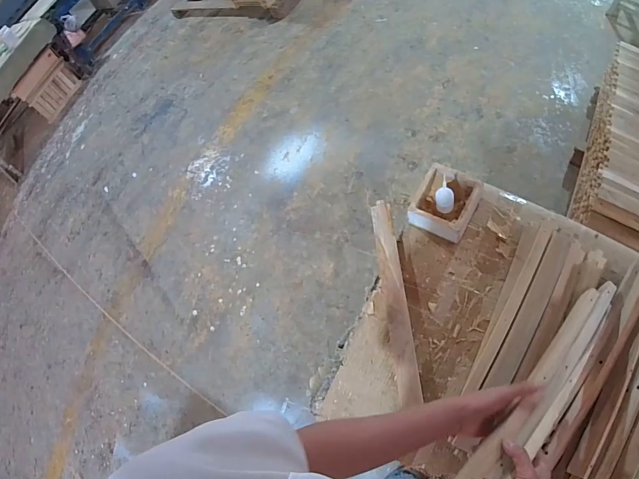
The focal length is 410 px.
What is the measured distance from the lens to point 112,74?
2.727m

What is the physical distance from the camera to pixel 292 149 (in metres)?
1.863

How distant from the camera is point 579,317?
0.533 meters

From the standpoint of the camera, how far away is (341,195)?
1.731m

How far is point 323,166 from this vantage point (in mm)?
1806

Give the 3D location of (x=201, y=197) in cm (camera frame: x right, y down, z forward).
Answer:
(-57.9, -21.3, 192.8)

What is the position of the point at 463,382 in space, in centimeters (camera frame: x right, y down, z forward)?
(25.0, 25.2, 65.2)

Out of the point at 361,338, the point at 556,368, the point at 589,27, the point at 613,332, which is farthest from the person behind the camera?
the point at 589,27

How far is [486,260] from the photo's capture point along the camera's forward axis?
718 mm

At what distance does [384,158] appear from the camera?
5.590 feet

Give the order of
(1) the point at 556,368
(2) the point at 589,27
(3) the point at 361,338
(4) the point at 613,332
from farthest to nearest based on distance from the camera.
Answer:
(2) the point at 589,27
(3) the point at 361,338
(4) the point at 613,332
(1) the point at 556,368

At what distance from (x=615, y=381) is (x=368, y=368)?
1.468ft

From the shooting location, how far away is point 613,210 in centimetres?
95.9

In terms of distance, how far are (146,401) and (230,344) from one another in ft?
1.737

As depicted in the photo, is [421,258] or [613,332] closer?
[613,332]

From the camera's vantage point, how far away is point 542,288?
61.6cm

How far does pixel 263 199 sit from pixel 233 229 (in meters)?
0.189

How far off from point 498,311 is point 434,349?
0.137 m

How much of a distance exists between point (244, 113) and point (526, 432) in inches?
79.02

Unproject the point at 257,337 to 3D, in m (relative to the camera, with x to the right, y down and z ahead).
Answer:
(-0.253, 0.383, 1.580)

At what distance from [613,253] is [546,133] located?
44.00 inches

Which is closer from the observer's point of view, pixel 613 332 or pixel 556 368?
pixel 556 368

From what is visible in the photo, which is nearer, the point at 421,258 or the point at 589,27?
the point at 421,258
